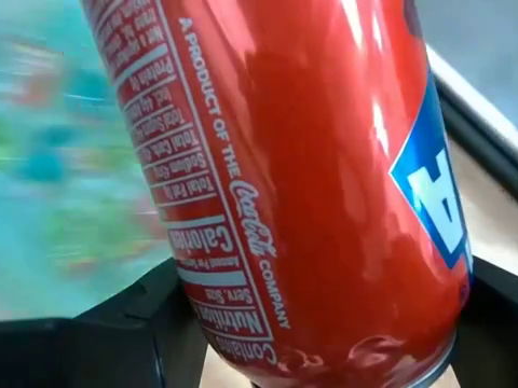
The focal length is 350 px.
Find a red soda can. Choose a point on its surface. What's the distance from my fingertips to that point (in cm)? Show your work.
Where the fingertips would meet: at (329, 254), depth ~ 10.9 cm
Red soda can: at (288, 184), depth ~ 5.7 cm
Ahead = object depth - fingertip depth = 5.7 - 10.9 = -5.2 cm
Right of the fingertips ~ -1.2 cm
Down from the fingertips ~ -2.0 cm
Total distance = sqrt(ahead**2 + right**2 + down**2) = sqrt((-5.2)**2 + (-1.2)**2 + (-2.0)**2) = 5.7 cm
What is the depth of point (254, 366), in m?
0.065
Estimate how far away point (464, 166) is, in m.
0.267
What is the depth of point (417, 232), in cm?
6.2
